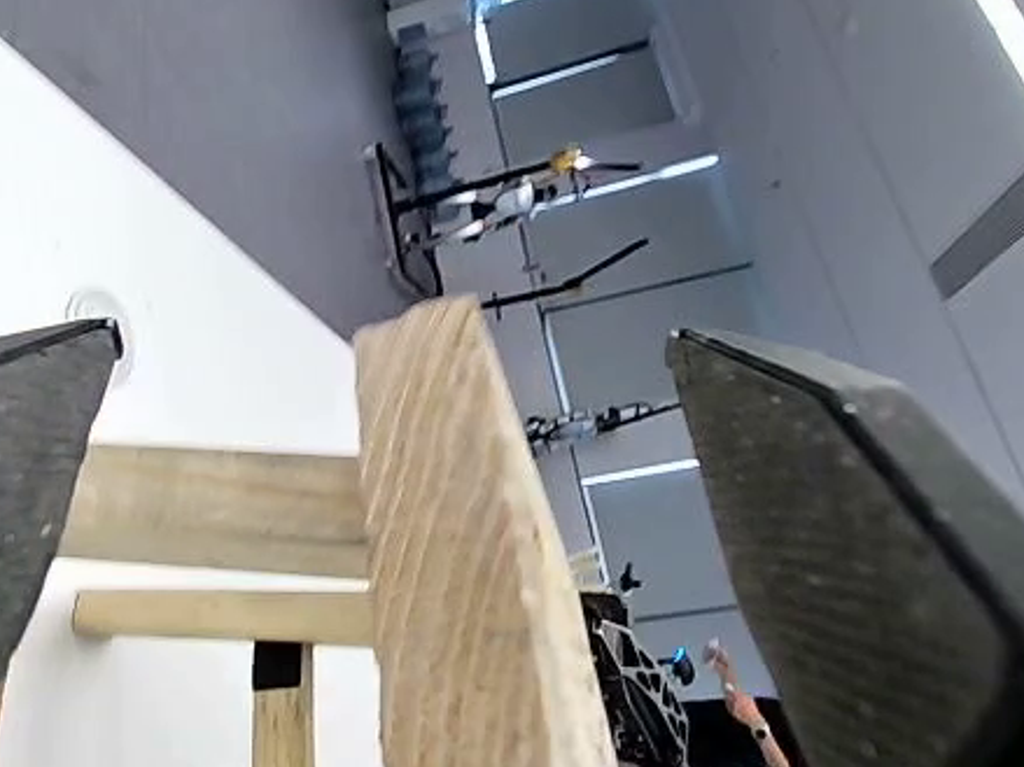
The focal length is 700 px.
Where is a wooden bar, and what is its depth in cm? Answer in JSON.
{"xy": [491, 709], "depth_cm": 7.3}
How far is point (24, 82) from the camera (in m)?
0.386
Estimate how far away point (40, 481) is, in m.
0.080
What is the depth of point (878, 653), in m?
0.057
